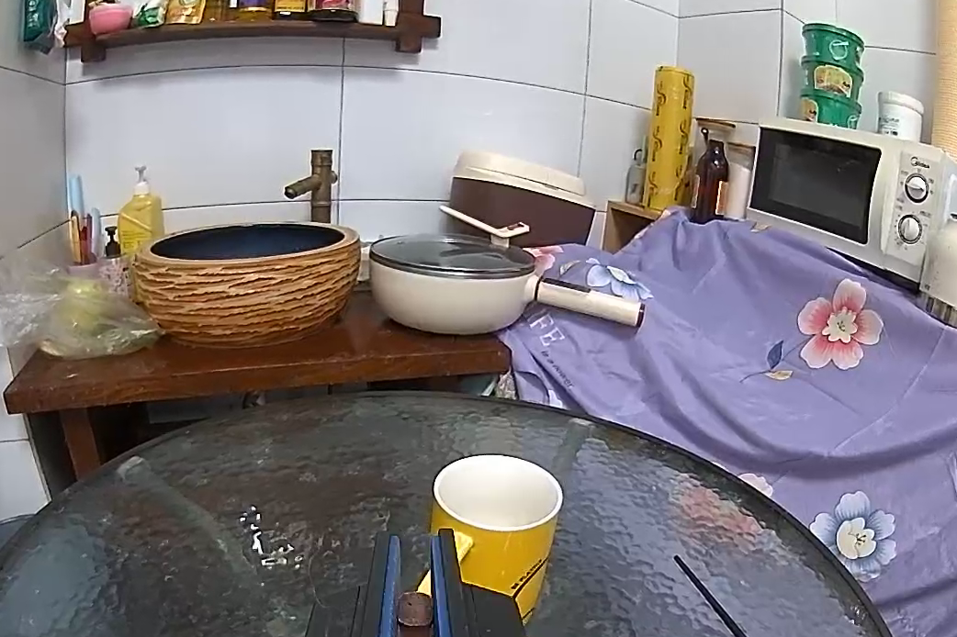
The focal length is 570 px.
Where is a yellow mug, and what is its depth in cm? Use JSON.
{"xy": [502, 502], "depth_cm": 35.1}
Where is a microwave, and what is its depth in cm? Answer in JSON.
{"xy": [870, 195], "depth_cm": 70.9}
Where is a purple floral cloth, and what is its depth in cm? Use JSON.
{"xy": [895, 385], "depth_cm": 61.5}
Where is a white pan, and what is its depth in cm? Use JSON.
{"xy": [431, 282], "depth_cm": 83.1}
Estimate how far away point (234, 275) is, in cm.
73.9
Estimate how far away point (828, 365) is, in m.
0.731
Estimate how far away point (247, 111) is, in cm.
100.8
